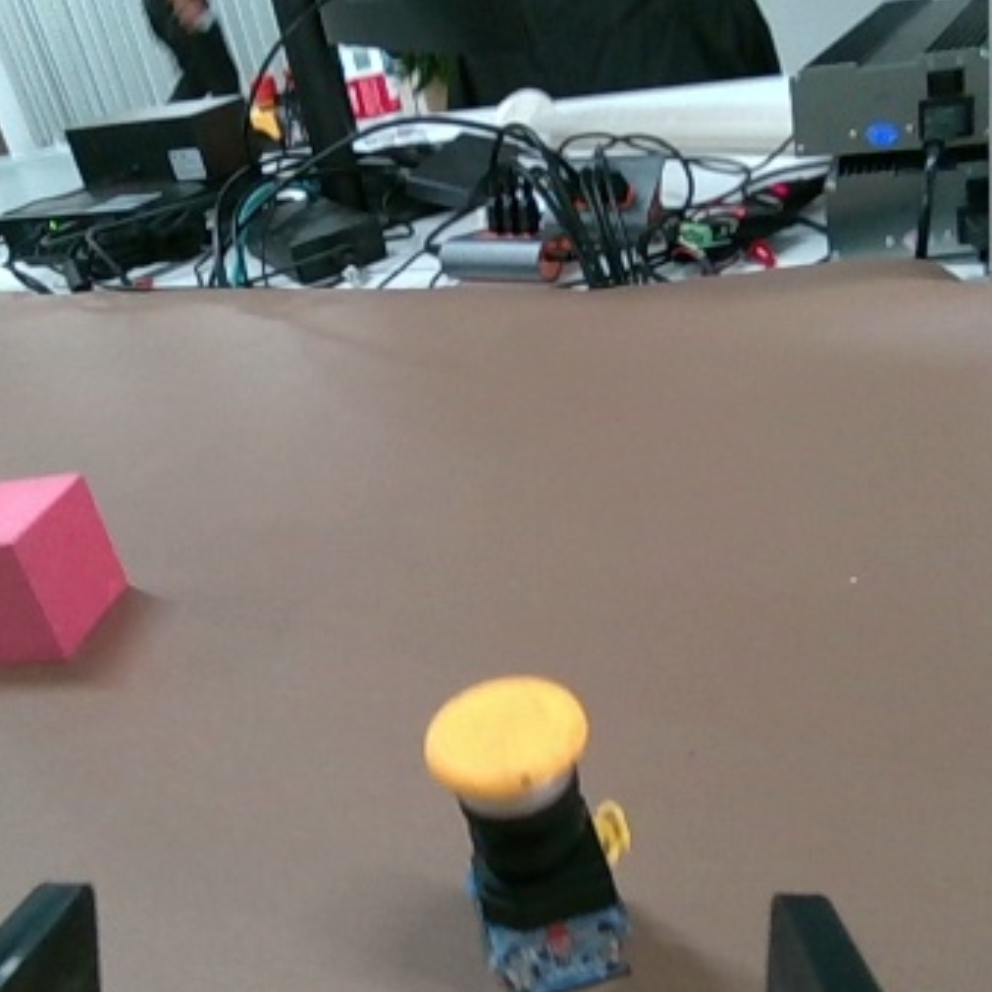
1. how far in front of the tool tip is the button at <528, 837>, along the approach
Give it in centimetres. Reply in plain English.
The axial distance from the jaws to the button at <528, 837> is 9.8 centimetres.
2. On which side, left or right, of the fingers is the button at <528, 837>? Reply in plain English.
Relative to the end effector, the button at <528, 837> falls on the right.
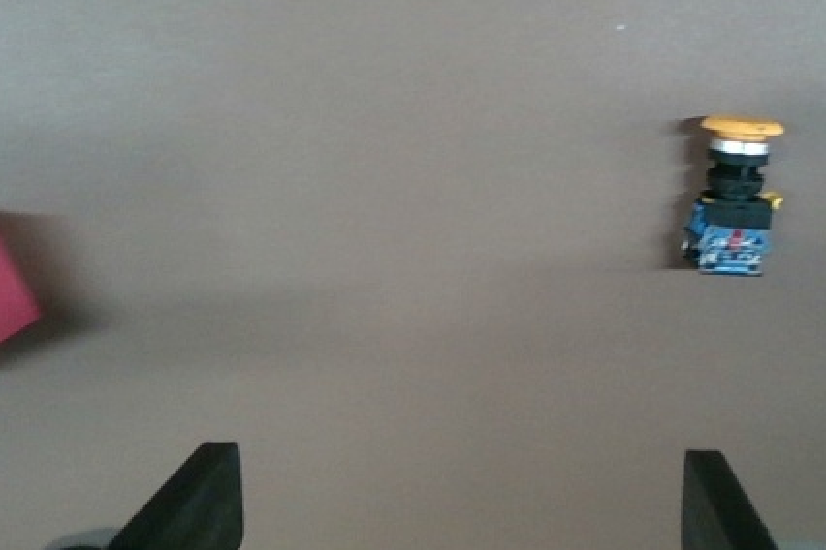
3. how far in front of the tool tip is the button at <731, 196>, along the approach
Give it in centimetres. Reply in plain English.
The axial distance from the jaws to the button at <731, 196> is 21.3 centimetres.
4. On which side, left or right, of the fingers is the button at <731, 196>? Reply in plain English.
Relative to the end effector, the button at <731, 196> falls on the right.
